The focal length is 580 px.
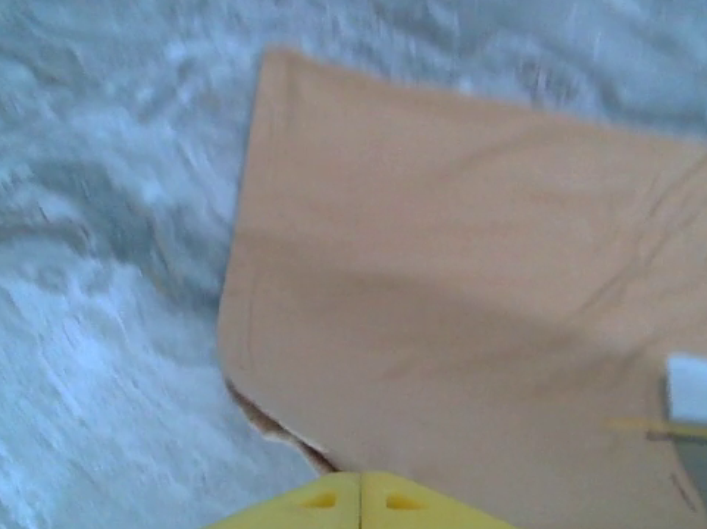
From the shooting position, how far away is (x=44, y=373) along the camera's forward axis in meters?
0.303

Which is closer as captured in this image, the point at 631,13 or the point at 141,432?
the point at 141,432

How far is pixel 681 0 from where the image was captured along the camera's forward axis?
0.522 m

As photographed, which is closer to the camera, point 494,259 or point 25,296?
point 25,296

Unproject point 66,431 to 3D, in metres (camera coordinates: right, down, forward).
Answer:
(-0.149, 0.087, 0.295)

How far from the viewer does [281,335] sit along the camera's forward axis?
1.105ft

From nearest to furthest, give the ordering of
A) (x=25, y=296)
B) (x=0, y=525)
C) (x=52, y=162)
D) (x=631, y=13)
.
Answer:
(x=0, y=525) → (x=25, y=296) → (x=52, y=162) → (x=631, y=13)

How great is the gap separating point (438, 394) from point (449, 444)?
0.030 meters

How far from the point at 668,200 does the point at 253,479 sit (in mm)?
359

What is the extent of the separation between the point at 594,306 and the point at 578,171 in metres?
0.104

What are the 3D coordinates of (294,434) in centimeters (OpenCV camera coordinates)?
(-3.3, 9.5, 31.7)

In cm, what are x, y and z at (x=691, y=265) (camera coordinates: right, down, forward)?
(24.7, 0.1, 41.9)

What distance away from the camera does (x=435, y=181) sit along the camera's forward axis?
39.8cm

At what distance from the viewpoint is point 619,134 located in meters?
0.449

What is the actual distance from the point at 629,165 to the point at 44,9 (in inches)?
16.80

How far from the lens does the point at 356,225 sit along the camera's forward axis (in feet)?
1.223

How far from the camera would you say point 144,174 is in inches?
13.97

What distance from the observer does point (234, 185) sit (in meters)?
0.365

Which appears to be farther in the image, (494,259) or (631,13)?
(631,13)

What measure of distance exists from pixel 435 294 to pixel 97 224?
209 mm

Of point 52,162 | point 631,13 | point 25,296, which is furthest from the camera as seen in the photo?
point 631,13

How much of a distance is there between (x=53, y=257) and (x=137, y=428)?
0.357ft

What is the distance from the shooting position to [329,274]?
1.172 ft
